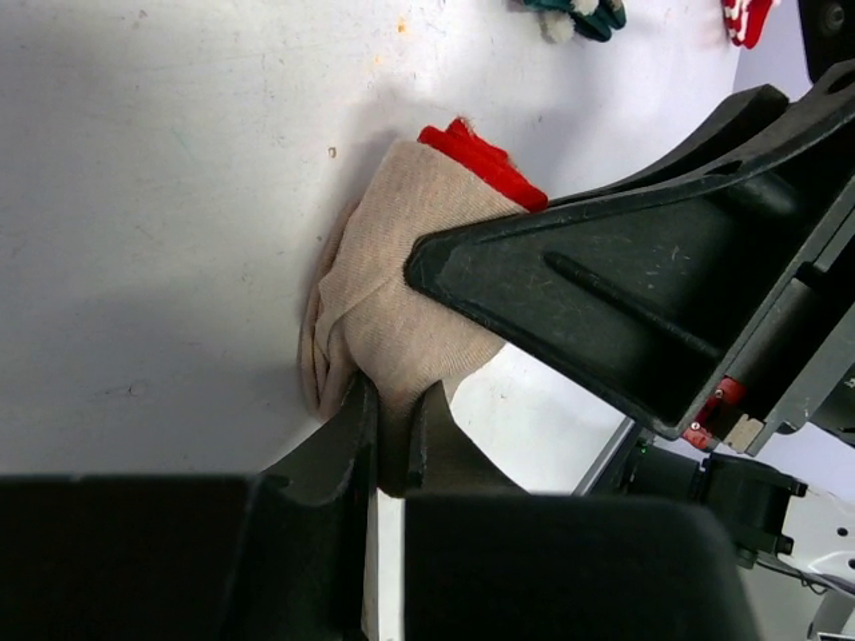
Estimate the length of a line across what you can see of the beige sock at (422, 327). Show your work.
True size ≈ 5.3 cm
Endpoints: (321, 258), (480, 366)
Size in the image = √((480 − 321)² + (366 − 258)²) = 192 px
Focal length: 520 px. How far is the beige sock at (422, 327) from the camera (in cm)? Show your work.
Depth = focal length × true size ÷ size in the image = 520 × 5.3 ÷ 192 = 14.4 cm
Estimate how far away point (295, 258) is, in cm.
13.6
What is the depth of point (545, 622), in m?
0.029
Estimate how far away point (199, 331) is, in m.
0.119
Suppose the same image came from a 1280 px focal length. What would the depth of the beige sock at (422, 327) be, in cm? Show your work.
Depth = focal length × true size ÷ size in the image = 1280 × 5.3 ÷ 192 = 35.3 cm
